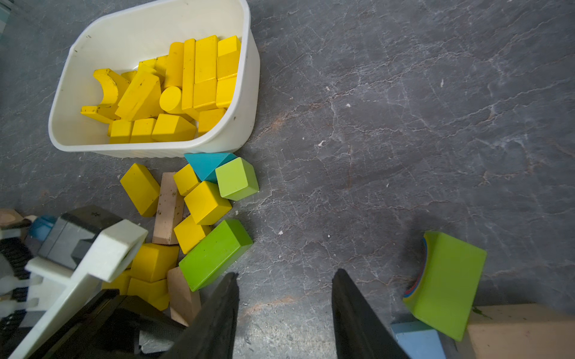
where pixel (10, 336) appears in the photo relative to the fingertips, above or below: below
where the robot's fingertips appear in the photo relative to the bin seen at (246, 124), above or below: below
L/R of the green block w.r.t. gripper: left
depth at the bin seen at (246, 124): 21 cm
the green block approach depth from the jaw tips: 7 cm
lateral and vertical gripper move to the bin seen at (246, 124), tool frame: left: 4 cm, then up: 4 cm
